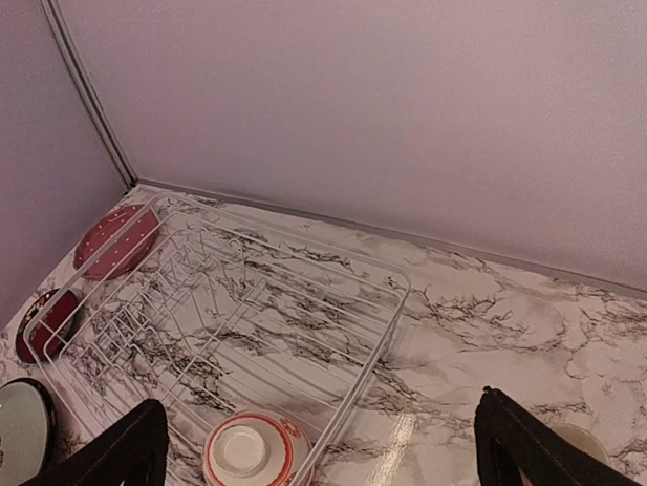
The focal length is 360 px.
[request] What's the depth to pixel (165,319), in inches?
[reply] I'd say 19.2 inches.
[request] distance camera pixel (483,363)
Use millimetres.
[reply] Around 373 millimetres.
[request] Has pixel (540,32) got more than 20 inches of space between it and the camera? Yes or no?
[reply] no
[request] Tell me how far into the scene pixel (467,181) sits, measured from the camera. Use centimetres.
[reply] It's roughly 43.3 centimetres from the lens.
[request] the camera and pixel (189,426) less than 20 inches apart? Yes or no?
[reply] yes
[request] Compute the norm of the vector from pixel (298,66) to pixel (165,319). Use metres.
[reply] Straight line: 0.398 metres.
